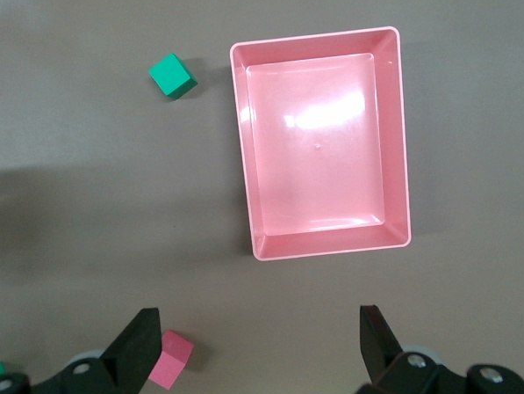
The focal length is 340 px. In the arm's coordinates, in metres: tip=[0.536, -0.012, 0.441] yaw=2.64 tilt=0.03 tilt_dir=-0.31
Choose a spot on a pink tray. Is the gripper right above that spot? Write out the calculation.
Pink tray: pixel (398, 134)
Spot straight below the gripper: (282, 191)
Offset right in the image ~ 0.177 m
Offset up in the image ~ 0.093 m
Image right, in the arm's axes = (cos(yaw), sin(yaw)) = (cos(2.64), sin(2.64)) = (-0.877, 0.481)
Image up, in the arm's axes = (-sin(yaw), cos(yaw)) = (-0.481, -0.877)
Move = offset right * image right + offset up * image up = 0.177 * (-0.877, 0.481) + 0.093 * (-0.481, -0.877) = (-0.200, 0.004) m
Target = tip + move = (0.536, -0.012) + (-0.200, 0.004) = (0.336, -0.008) m
Distance to move = sqrt((-0.200)**2 + 0.004**2) = 0.200 m
Lined up (within 0.02 m)? 0.200 >= 0.02, so no
